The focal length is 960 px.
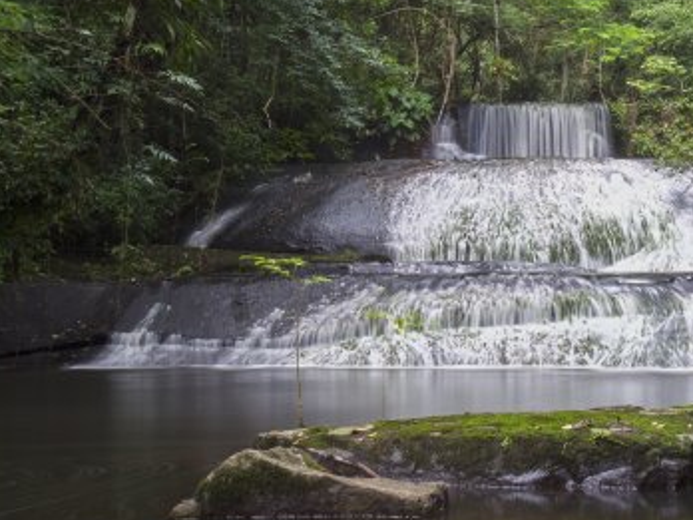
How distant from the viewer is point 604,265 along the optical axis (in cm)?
1565

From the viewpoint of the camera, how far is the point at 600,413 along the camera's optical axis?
5.06 meters

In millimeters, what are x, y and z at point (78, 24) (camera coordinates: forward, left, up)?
(10562, 2863, 2525)

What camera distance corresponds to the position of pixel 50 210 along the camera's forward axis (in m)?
8.68

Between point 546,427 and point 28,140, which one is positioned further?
point 28,140

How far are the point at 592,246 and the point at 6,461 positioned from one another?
1179 centimetres

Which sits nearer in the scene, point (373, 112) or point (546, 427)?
point (546, 427)

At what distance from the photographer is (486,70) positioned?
82.0ft

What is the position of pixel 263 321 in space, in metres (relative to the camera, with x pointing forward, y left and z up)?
(12.83, 1.08, -0.82)

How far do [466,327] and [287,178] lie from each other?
8335mm

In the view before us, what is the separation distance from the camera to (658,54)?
77.8 feet

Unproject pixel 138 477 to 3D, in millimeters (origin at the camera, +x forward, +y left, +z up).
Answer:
(5323, 1125, -1180)

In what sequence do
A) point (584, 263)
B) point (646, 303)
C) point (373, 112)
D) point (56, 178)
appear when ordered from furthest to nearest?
1. point (373, 112)
2. point (584, 263)
3. point (646, 303)
4. point (56, 178)

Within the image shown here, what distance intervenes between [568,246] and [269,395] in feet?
27.5

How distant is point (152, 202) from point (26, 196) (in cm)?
825

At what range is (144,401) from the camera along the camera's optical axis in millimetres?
8903

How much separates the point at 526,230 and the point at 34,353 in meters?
8.04

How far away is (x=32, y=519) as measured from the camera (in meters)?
4.44

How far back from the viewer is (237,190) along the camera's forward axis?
63.1 feet

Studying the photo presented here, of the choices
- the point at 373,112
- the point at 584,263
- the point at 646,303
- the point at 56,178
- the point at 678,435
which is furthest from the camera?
the point at 373,112

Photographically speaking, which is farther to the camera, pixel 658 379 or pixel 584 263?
pixel 584 263

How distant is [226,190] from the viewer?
19.3 m

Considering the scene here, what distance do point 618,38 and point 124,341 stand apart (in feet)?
49.5
